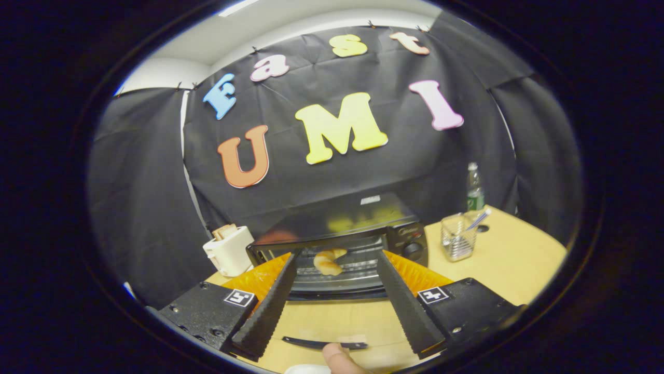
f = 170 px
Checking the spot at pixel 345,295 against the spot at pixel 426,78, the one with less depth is the spot at pixel 345,295.
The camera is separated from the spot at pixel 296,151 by sixty-eight centimetres.
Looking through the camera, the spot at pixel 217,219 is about seventy-one centimetres away.
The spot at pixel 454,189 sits sixty centimetres from the camera.
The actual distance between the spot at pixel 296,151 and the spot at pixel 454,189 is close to seventy-three centimetres.
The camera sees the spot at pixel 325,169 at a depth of sixty-seven centimetres.
